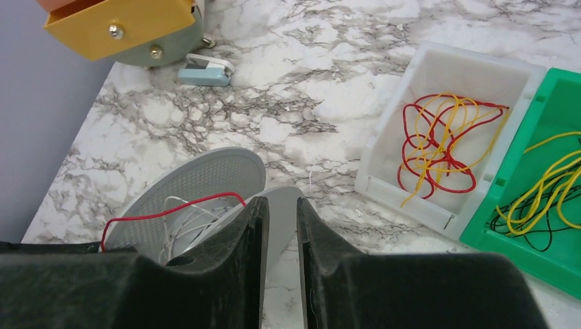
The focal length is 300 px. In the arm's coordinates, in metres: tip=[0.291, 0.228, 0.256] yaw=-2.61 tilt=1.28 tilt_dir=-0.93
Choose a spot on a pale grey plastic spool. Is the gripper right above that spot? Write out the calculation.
Pale grey plastic spool: at (225, 171)
Where the gripper would land: (356, 253)
Error right in the image ≈ -0.087 m
Error up in the image ≈ 0.059 m
Image right, in the arm's axes = (cos(yaw), sin(yaw)) = (cos(-2.61), sin(-2.61)) = (-0.862, -0.507)
Image up, in the arm's axes = (-sin(yaw), cos(yaw)) = (0.507, -0.862)
Move = error right × image right + error up × image up = -0.087 × (-0.862, -0.507) + 0.059 × (0.507, -0.862) = (0.105, -0.007) m
Target = tip + move = (0.291, 0.228) + (0.105, -0.007) = (0.396, 0.221) m
Length of the move = √(0.105² + (-0.007)²) = 0.105 m
Lined up (within 0.02 m)? 0.105 ≥ 0.02, so no
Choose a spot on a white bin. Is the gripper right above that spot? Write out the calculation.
White bin: at (487, 78)
Where the gripper would land: (356, 253)
Error right in the image ≈ 0.165 m
Error up in the image ≈ 0.168 m
Image right, in the arm's axes = (cos(yaw), sin(yaw)) = (cos(-2.61), sin(-2.61)) = (-0.862, -0.507)
Image up, in the arm's axes = (-sin(yaw), cos(yaw)) = (0.507, -0.862)
Move = error right × image right + error up × image up = 0.165 × (-0.862, -0.507) + 0.168 × (0.507, -0.862) = (-0.057, -0.228) m
Target = tip + move = (0.291, 0.228) + (-0.057, -0.228) = (0.234, 0.000) m
Length of the move = √((-0.057)² + (-0.228)²) = 0.235 m
Lined up (within 0.02 m)? 0.235 ≥ 0.02, so no
